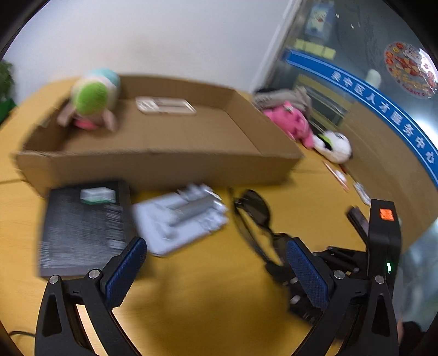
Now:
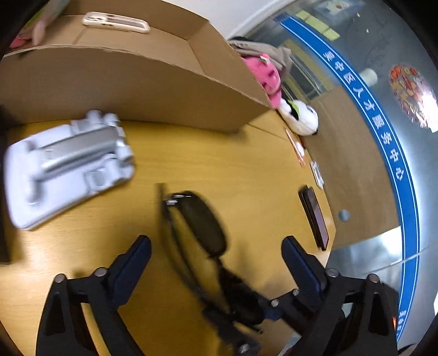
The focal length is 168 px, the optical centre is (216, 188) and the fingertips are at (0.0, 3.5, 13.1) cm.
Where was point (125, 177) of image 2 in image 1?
[226, 223]
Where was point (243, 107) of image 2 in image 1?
[285, 163]
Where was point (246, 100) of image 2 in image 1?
[285, 158]
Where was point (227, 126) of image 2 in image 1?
[278, 178]
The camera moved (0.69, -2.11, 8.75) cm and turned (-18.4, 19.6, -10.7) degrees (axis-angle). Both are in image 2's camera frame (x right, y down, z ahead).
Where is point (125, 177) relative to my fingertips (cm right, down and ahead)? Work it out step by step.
In image 1: (226, 223)
Lens distortion: too large to triangulate
Depth ≈ 11.4 cm
Right of the camera ≈ -6.9 cm
Down from the camera ≈ -0.8 cm
Offset = (right, down, depth) − fingertips = (-6.9, -0.8, 11.4) − (0.0, 3.5, 13.1) = (-6.9, -4.3, -1.7) cm
Between the fingers? no
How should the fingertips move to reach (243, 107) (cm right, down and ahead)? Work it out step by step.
In image 1: (285, 163)
Lens distortion: small
With the camera's turn undone = (285, 163) rotated by (18.4, -19.6, 10.7) degrees = (236, 116)
Parallax in y = 116 − 107 = 9 px, too small to triangulate
Depth ≈ 17.6 cm
Right of the camera ≈ 3.1 cm
Down from the camera ≈ -9.3 cm
Offset = (right, down, depth) − fingertips = (3.1, -9.3, 17.6) − (0.0, 3.5, 13.1) = (3.1, -12.8, 4.5) cm
Between the fingers? no
